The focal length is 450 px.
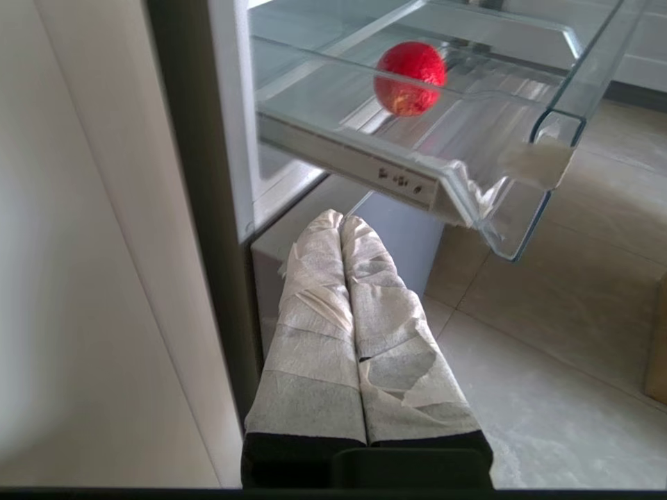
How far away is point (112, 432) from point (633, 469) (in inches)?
46.82

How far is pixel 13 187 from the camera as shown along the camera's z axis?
242 mm

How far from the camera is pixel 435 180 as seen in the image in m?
0.37

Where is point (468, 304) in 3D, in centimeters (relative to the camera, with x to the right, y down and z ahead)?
(40.6, 16.6, 141.6)

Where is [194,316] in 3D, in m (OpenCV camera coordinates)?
(-0.146, 0.069, 0.461)

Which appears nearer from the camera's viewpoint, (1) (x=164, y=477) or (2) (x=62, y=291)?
(2) (x=62, y=291)

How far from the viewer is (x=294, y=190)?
508mm

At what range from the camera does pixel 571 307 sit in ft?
4.69

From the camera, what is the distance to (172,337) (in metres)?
0.44

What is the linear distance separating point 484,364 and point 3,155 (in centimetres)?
125.0

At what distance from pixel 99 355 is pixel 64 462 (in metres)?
0.11

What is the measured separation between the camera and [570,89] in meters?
0.32

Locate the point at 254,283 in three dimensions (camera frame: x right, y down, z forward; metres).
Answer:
(-0.088, 0.036, 0.490)

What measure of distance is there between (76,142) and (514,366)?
125.9 centimetres

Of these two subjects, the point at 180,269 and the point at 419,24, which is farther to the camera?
the point at 419,24

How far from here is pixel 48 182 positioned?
260mm

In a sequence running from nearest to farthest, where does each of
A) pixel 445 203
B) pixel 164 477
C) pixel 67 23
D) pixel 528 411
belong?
pixel 67 23 → pixel 445 203 → pixel 164 477 → pixel 528 411

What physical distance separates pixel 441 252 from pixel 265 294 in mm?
1151

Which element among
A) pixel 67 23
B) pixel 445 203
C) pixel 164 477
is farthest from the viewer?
pixel 164 477

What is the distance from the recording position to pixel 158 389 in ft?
1.50

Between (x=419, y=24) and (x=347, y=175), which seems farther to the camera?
(x=419, y=24)

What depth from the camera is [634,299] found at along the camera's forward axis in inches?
57.64

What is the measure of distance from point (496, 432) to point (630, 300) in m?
0.67
